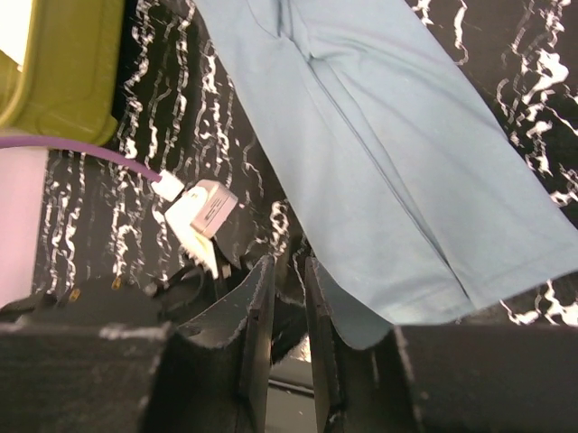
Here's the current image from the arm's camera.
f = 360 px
Query: I need the actual distance from the spot at pixel (4, 208) to the spot at pixel (242, 128), not the on-screen one. Answer in cm.
Result: 52.7
Query: farther from camera: the spot at pixel (124, 124) than the spot at pixel (99, 367)? Return a boolean.
Result: true
Query: I'd like to know which is nearer the camera: the spot at pixel (502, 264) or the spot at pixel (242, 128).
Result: spot at pixel (502, 264)
Query: Looking at this photo, what's the depth of the spot at pixel (4, 208), in cm?
Result: 68.1
